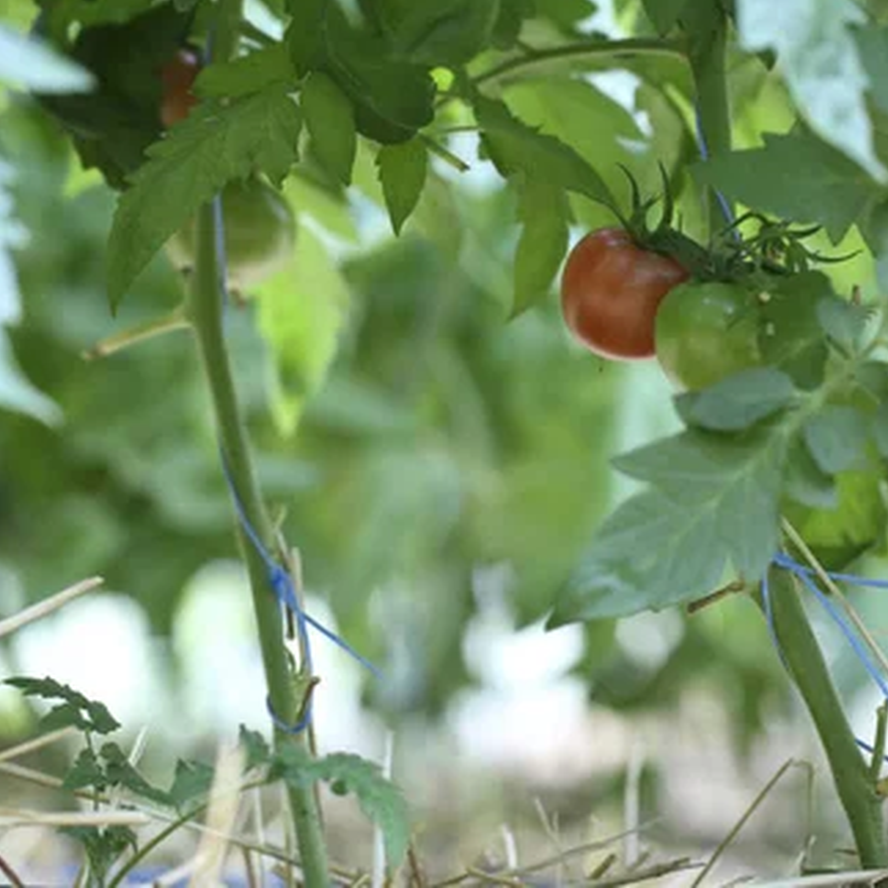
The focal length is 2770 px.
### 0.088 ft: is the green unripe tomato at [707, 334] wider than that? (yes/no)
yes

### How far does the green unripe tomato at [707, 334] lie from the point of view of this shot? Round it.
4 ft

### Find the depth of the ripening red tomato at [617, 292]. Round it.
4 ft

